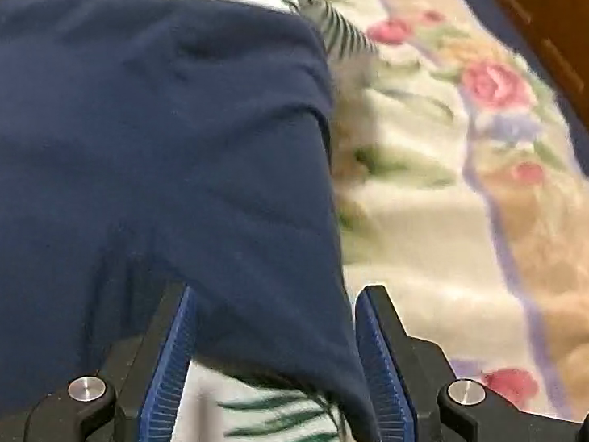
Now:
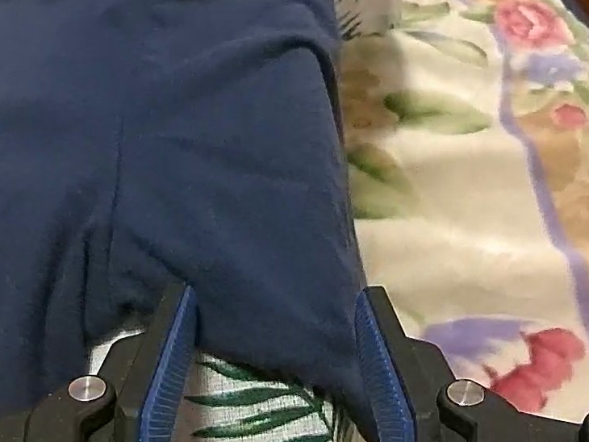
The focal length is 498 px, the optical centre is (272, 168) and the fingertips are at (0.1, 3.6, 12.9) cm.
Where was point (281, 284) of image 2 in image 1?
[304, 312]
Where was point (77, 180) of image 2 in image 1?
[113, 219]
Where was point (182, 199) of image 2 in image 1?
[214, 243]
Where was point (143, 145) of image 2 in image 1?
[172, 192]
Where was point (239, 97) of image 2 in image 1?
[256, 154]
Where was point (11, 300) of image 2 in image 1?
[50, 326]
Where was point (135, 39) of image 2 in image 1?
[156, 91]
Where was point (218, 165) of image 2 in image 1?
[242, 214]
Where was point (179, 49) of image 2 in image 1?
[199, 106]
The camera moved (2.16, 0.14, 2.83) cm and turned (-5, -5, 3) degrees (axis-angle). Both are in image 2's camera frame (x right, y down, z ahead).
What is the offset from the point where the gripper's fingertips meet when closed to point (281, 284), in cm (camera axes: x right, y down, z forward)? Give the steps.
In image 1: (304, 312)
Lens distortion: small
With the camera's turn undone = (304, 312) rotated by (5, 5, -3) degrees = (353, 264)
Parallax in x = 353 - 281 = 72 px
Pixels from centre = 353 - 272 = 81 px
Depth = (focal length * move right - pixels from centre * move ahead) / parallax = (498 * 2.16 - 81 * 2.83) / 72 = (1075.68 - 229.23) / 72 = 846.45 / 72 = 11.8 cm
Right of the camera = (x - centre x) * depth / focal length = (281 - 272) * 11.8 / 498 = 0.2 cm
Down from the camera = (y - centre y) * depth / focal length = (284 - 168) * 11.8 / 498 = 2.7 cm
Offset = (right, down, depth) - fingertips = (0.2, 2.7, 11.8) - (0.1, 3.6, 12.9) = (0.1, -0.9, -1.1) cm
Would closing now pinch that exact spot? maybe
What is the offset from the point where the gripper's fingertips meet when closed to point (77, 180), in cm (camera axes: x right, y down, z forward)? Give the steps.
In image 1: (113, 219)
Lens distortion: small
With the camera's turn undone = (113, 219) rotated by (5, 5, -3) degrees = (162, 182)
Parallax in x = 162 - 77 = 85 px
Pixels from centre = 162 - 272 = -110 px
Depth = (focal length * move right - pixels from centre * move ahead) / parallax = (498 * 2.16 - (-110) * 2.83) / 85 = (1075.68 - (-311.3)) / 85 = 1386.98 / 85 = 16.3 cm
Right of the camera: about -6.8 cm
Down from the camera: about 0.4 cm
Offset = (right, down, depth) - fingertips = (-6.8, 0.4, 16.3) - (0.1, 3.6, 12.9) = (-6.9, -3.2, 3.4) cm
Would closing now pinch that exact spot? no
